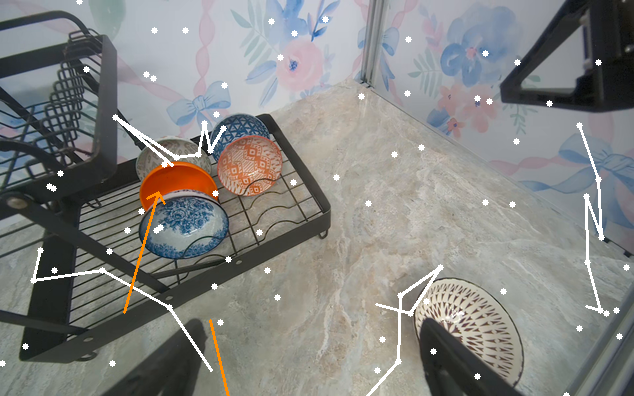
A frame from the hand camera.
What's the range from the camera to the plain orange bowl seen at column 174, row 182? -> Approx. 36.3 centimetres
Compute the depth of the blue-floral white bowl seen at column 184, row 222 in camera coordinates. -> Approx. 37.5 centimetres
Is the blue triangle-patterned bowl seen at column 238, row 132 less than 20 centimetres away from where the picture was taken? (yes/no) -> No
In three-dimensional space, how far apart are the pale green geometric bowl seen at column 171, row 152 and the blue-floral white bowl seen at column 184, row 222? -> Approx. 11.4 centimetres
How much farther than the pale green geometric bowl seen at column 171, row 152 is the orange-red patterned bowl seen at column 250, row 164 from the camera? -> Approx. 7.0 centimetres
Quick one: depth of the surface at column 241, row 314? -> Approx. 33.0 centimetres
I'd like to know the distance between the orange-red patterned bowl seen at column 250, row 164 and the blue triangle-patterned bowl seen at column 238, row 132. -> Approx. 6.9 centimetres
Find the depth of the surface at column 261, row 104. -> Approx. 60.3 centimetres
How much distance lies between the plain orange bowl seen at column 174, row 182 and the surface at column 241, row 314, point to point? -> Approx. 22.3 centimetres
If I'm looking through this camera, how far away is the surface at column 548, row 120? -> Approx. 41.6 centimetres
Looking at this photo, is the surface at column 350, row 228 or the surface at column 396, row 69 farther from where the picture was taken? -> The surface at column 396, row 69
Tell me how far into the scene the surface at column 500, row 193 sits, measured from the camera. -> Approx. 43.1 centimetres
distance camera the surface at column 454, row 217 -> Approx. 40.6 centimetres
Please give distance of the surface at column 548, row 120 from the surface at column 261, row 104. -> Approx. 62.0 centimetres
